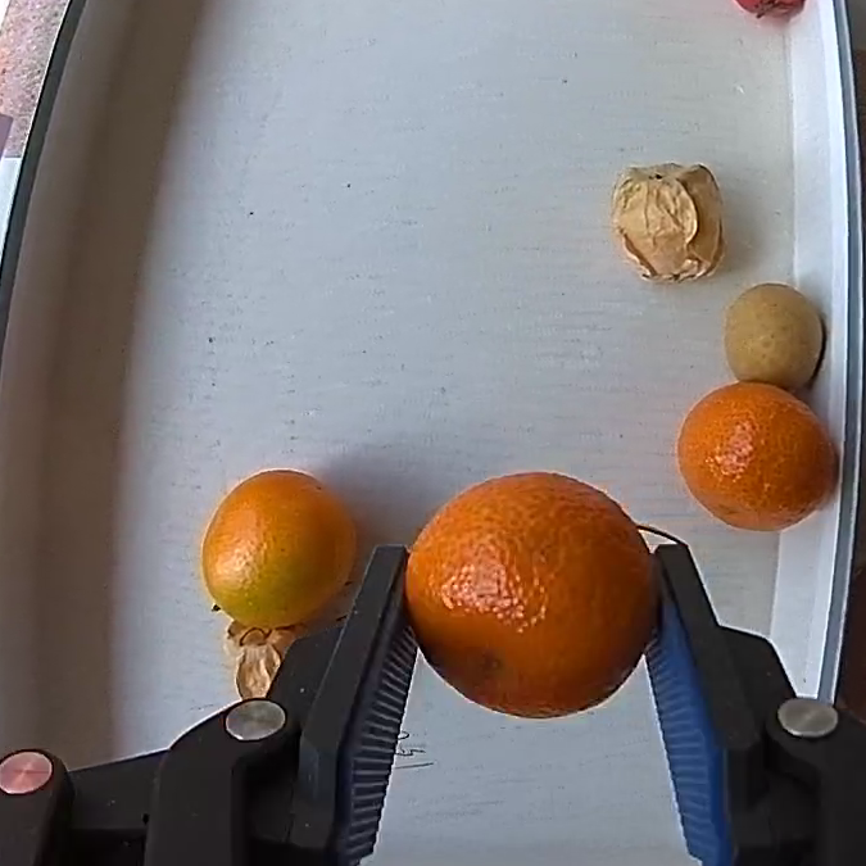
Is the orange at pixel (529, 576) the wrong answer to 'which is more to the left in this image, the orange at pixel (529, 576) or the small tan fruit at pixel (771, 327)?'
No
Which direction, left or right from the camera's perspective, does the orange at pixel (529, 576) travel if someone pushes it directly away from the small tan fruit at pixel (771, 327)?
Left
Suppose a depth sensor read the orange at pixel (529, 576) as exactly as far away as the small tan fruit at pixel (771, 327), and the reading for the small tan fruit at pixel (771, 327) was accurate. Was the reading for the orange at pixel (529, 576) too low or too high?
Too high
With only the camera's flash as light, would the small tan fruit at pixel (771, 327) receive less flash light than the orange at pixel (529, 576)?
Yes
